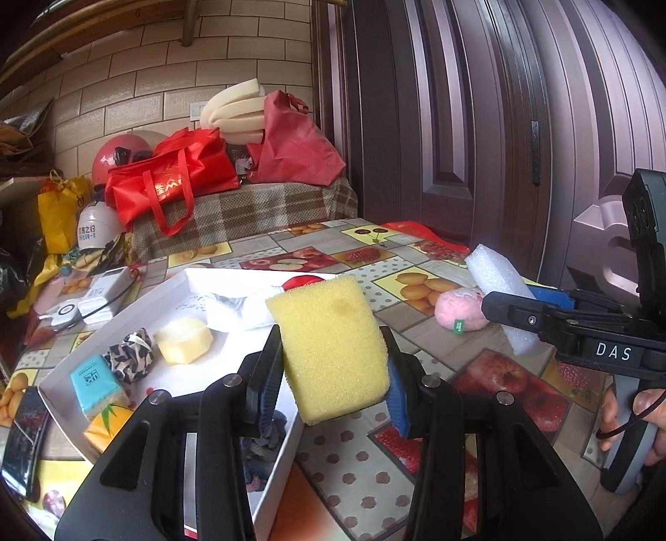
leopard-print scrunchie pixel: (128, 360)
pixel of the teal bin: no teal bin in this image
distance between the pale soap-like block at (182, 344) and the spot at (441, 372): 0.248 m
